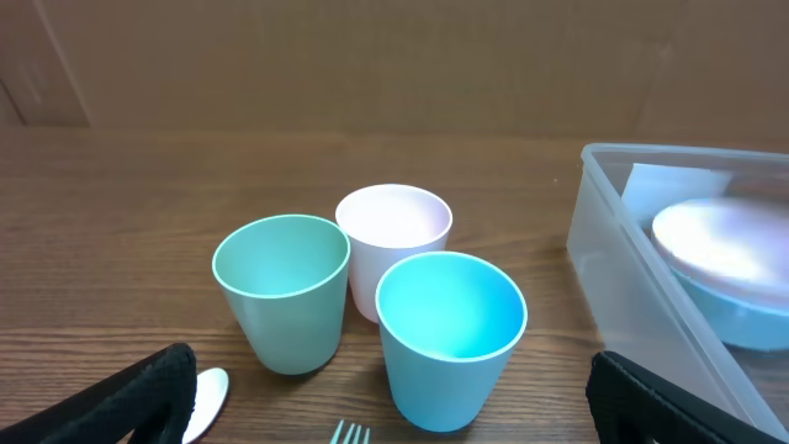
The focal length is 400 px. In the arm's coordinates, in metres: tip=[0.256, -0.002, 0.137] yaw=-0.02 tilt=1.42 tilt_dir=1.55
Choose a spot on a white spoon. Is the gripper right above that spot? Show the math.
White spoon: pixel (212, 380)
Where the gripper would land: below the picture
Offset right in the picture ≈ -0.109 m
Offset up in the picture ≈ 0.090 m
Picture right, in the arm's axes = (cos(yaw), sin(yaw)) = (cos(-0.02), sin(-0.02)) = (1.000, -0.020)
Picture up, in the arm's axes = (-sin(yaw), cos(yaw)) = (0.020, 1.000)
Move = offset right × picture right + offset up × picture up = -0.109 × (1.000, -0.020) + 0.090 × (0.020, 1.000) = (-0.107, 0.092) m
Goal = tip + move = (0.256, -0.002) + (-0.107, 0.092) = (0.149, 0.090) m
Distance to move = √((-0.107)² + 0.092²) = 0.141 m
Lined up (within 0.02 m)? 0.141 ≥ 0.02, so no
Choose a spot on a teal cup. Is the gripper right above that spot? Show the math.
Teal cup: pixel (280, 259)
Where the gripper would land: below the picture
Offset right in the picture ≈ -0.075 m
Offset up in the picture ≈ 0.154 m
Picture right, in the arm's axes = (cos(yaw), sin(yaw)) = (cos(-0.02), sin(-0.02)) = (1.000, -0.020)
Picture up, in the arm's axes = (-sin(yaw), cos(yaw)) = (0.020, 1.000)
Move = offset right × picture right + offset up × picture up = -0.075 × (1.000, -0.020) + 0.154 × (0.020, 1.000) = (-0.072, 0.155) m
Goal = tip + move = (0.256, -0.002) + (-0.072, 0.155) = (0.184, 0.153) m
Distance to move = √((-0.072)² + 0.155²) = 0.171 m
Lined up (within 0.02 m)? 0.171 ≥ 0.02, so no
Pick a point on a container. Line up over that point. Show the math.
Container: pixel (642, 178)
Where the gripper would land: below the picture
Offset right in the picture ≈ 0.209 m
Offset up in the picture ≈ 0.236 m
Picture right, in the arm's axes = (cos(yaw), sin(yaw)) = (cos(-0.02), sin(-0.02)) = (1.000, -0.020)
Picture up, in the arm's axes = (-sin(yaw), cos(yaw)) = (0.020, 1.000)
Move = offset right × picture right + offset up × picture up = 0.209 × (1.000, -0.020) + 0.236 × (0.020, 1.000) = (0.214, 0.232) m
Goal = tip + move = (0.256, -0.002) + (0.214, 0.232) = (0.470, 0.230) m
Distance to move = √(0.214² + 0.232²) = 0.316 m
Lined up to begin with (within 0.02 m)? 0.316 ≥ 0.02, so no
